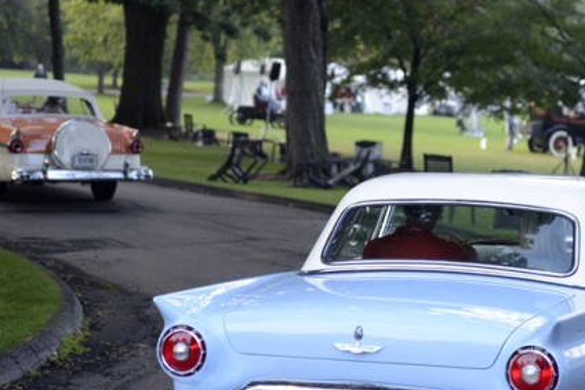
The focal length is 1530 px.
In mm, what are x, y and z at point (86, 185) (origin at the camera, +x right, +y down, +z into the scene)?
(-3471, -166, 26012)

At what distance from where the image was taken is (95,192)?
23117 mm

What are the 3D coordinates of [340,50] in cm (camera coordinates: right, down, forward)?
(122, -374, 3932)

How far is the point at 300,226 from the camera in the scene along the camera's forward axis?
21.6 meters

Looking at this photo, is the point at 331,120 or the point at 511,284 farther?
the point at 331,120

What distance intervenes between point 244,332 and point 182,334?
312mm

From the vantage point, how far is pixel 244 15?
4727cm

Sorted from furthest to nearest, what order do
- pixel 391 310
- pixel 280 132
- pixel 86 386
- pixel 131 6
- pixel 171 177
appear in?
pixel 280 132
pixel 131 6
pixel 171 177
pixel 86 386
pixel 391 310

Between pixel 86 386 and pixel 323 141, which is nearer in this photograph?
pixel 86 386

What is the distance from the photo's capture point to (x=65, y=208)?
71.7 feet

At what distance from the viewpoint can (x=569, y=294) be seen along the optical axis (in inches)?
270

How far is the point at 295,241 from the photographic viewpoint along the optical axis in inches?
756

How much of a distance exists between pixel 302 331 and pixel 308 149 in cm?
2561

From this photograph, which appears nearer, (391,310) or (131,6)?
(391,310)

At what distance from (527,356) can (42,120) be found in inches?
661

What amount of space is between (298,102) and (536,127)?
2797 cm

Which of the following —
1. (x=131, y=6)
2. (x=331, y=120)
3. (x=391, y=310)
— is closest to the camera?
(x=391, y=310)

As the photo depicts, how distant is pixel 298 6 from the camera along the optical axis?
103 feet

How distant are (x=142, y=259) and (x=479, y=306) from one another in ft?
34.0

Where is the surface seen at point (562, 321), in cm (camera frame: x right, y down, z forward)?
(111, 52, 623)

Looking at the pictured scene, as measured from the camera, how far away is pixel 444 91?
38.9 metres

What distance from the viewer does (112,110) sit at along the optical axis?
68.9 m

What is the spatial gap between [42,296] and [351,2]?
26.9 meters
